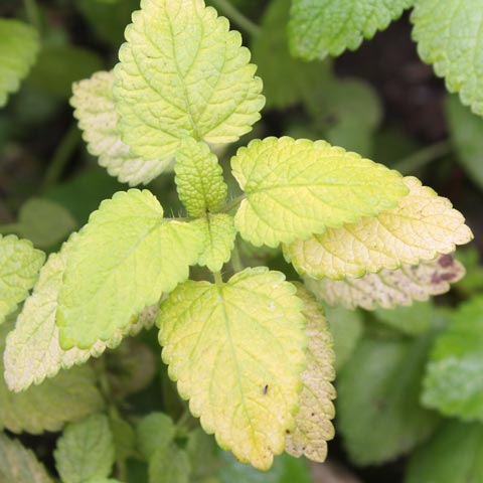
distance camera the background leaf at (383, 399)
No need to be exact.
393 mm
Give me the range from the camera to pixel (438, 164). No need to be exact.
454 mm
Is pixel (123, 256) farther from the camera than pixel (266, 118), or is it the other way around?
pixel (266, 118)
